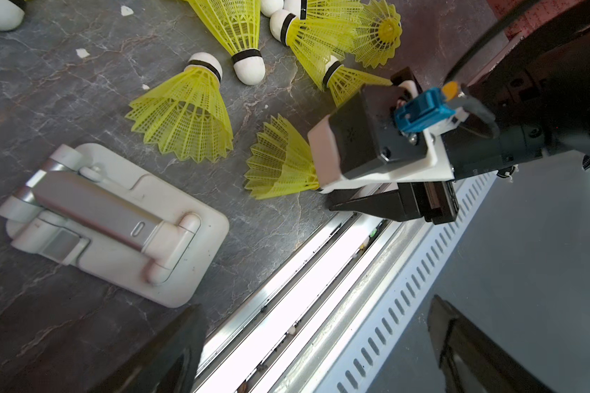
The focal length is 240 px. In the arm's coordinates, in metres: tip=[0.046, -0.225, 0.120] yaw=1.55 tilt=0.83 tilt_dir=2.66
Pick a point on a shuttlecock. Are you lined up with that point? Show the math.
Shuttlecock: at (180, 117)
Spot straight below the gripper: (257, 279)
Offset right in the image ≈ -0.068 m
Offset up in the image ≈ 0.116 m
Image right, in the arm's axes = (cos(yaw), sin(yaw)) = (cos(1.55), sin(1.55)) = (0.021, 1.000)
Image up, in the arm's axes = (-sin(yaw), cos(yaw)) = (-1.000, 0.021)
Move = offset right * image right + offset up * image up = -0.068 * (0.021, 1.000) + 0.116 * (-1.000, 0.021) = (-0.117, -0.066) m
New position = tip + move = (0.046, -0.225) + (-0.117, -0.066) = (-0.071, -0.291) m
Distance to move = sqrt((-0.117)^2 + (-0.066)^2) = 0.134 m
Lined up (within 0.02 m)? 0.134 >= 0.02, so no
